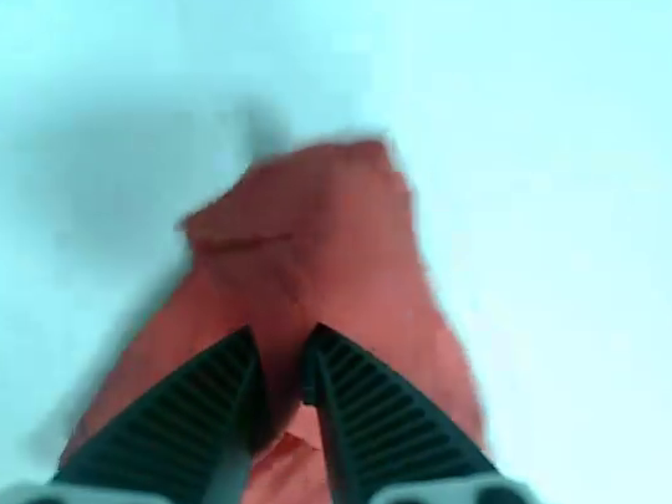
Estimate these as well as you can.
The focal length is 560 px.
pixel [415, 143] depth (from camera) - 29 cm
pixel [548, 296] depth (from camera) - 31 cm
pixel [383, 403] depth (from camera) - 10 cm
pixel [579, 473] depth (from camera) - 33 cm
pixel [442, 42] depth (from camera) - 29 cm
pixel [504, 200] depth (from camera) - 30 cm
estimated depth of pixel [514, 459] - 31 cm
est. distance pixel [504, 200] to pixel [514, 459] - 14 cm
